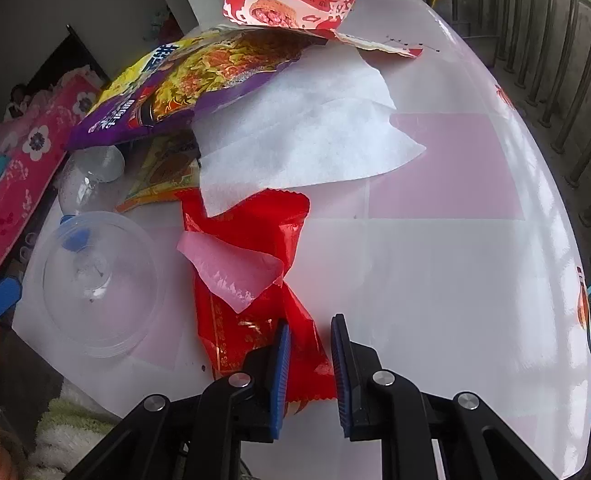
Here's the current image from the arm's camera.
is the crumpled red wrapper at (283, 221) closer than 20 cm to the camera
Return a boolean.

true

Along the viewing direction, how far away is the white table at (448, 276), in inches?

4.8 in

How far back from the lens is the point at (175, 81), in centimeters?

16.0 cm

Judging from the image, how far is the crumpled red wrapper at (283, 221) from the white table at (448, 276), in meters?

0.084 m

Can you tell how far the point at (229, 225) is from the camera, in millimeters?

118 mm

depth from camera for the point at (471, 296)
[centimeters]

11.4 cm

